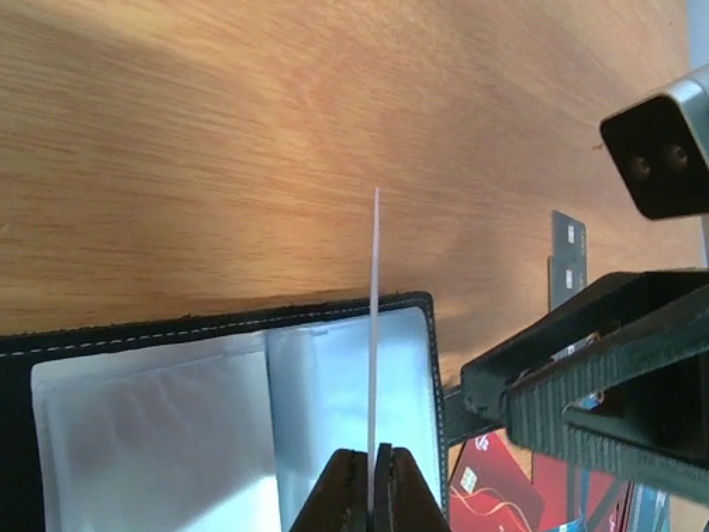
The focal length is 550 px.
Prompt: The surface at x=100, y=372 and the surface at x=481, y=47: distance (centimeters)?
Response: Around 22.6 cm, point to point.

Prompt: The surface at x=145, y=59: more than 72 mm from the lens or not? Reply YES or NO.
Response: YES

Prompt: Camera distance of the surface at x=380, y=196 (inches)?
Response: I'd say 7.8 in.

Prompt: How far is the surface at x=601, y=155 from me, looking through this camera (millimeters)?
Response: Roughly 389 mm.

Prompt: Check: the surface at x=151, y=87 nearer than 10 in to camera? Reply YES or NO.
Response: YES

